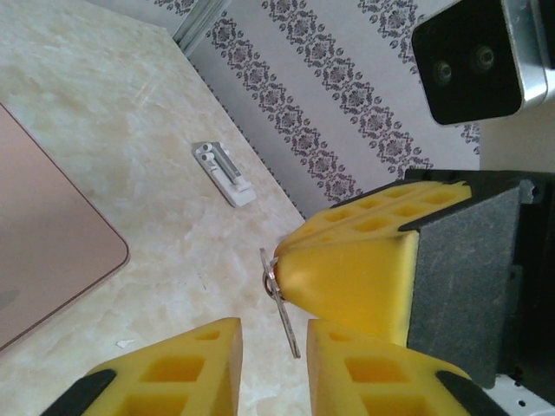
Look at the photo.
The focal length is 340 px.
The spot at pixel x=355, y=121 — depth (centimeters)? Number only. -> 66.0
Could you work out the distance between the spot at pixel x=49, y=257 and the spot at pixel x=256, y=339 (centimeters)? Number only. -> 25.9
How far is the spot at pixel x=368, y=262 from where the picture was taken (centimeters)? Number only. -> 8.8
Please compute the straight-line distance between the spot at pixel x=427, y=289 and the spot at pixel x=116, y=46. Report lengths in centimeters. Number only. -> 59.8
Camera distance of the spot at pixel x=116, y=46 (centimeters)? Number only. -> 53.3
Is the spot at pixel x=157, y=306 nearer to the camera than the spot at pixel x=49, y=257, or the other way round? -> spot at pixel x=49, y=257
